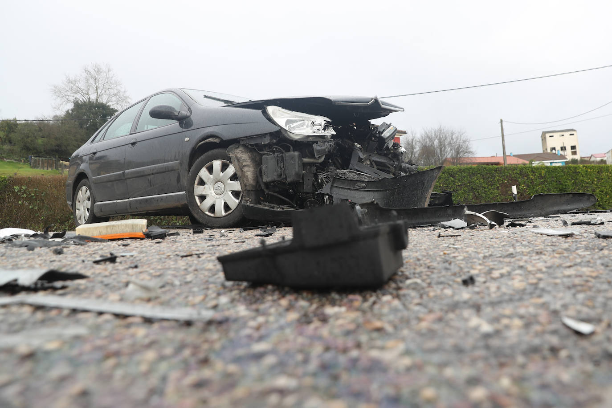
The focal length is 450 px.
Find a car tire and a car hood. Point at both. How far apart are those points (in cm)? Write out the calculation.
Car tire: pixel (214, 191), depth ≈ 372.6 cm
Car hood: pixel (329, 107), depth ≈ 358.5 cm
Offset in the image plane ≈ 116.2 cm
Depth offset = 372.6 − 358.5 = 14.1 cm
Distance = √(offset in the image plane² + depth offset²) = √(116.2² + 14.1²) = 117.1 cm
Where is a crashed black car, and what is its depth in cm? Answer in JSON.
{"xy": [243, 158], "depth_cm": 353.8}
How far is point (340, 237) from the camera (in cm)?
153.3
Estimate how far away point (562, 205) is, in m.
4.060
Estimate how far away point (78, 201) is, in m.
5.151
